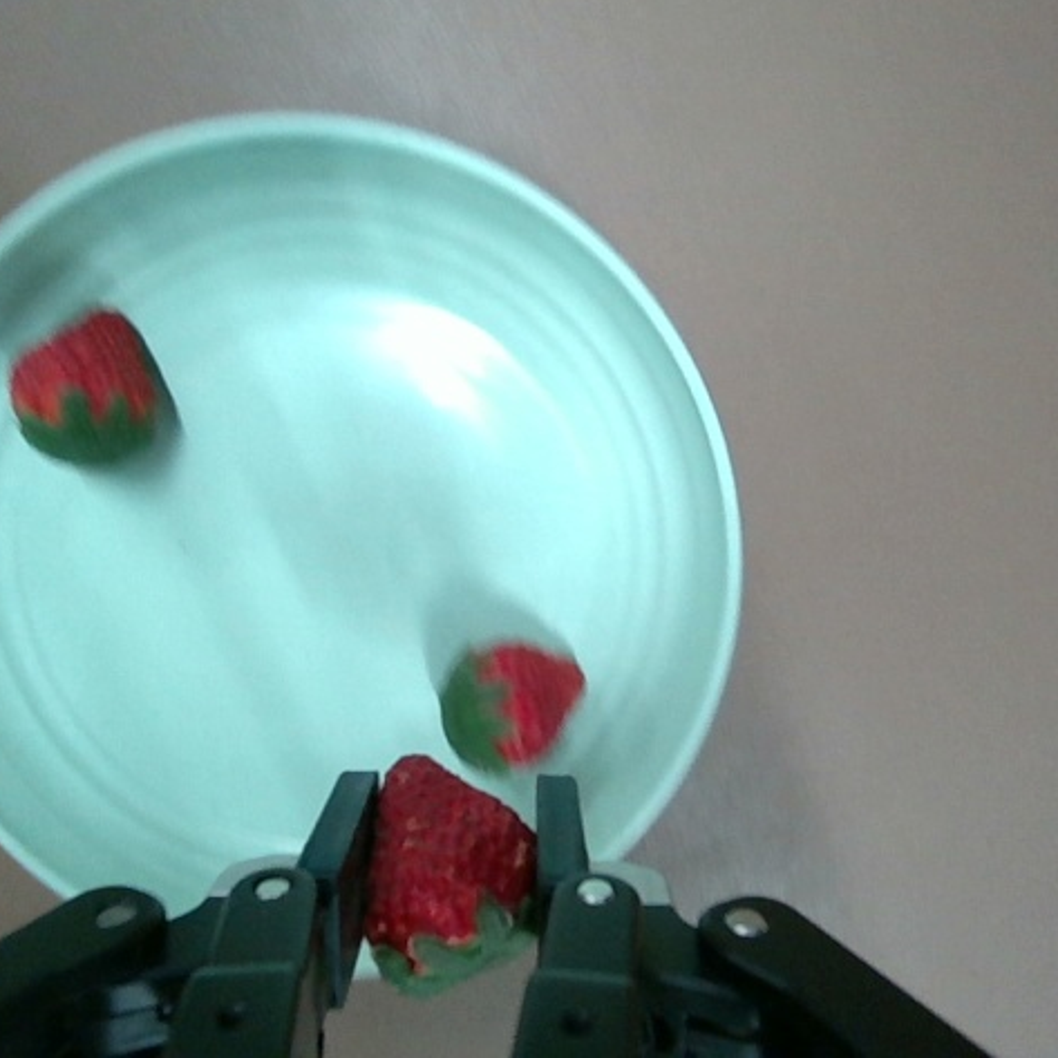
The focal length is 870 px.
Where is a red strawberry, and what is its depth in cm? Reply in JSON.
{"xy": [455, 855], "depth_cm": 13.2}
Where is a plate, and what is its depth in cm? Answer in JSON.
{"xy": [441, 444], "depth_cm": 21.5}
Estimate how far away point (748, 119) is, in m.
0.211
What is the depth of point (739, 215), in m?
0.214
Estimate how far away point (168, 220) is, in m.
0.197
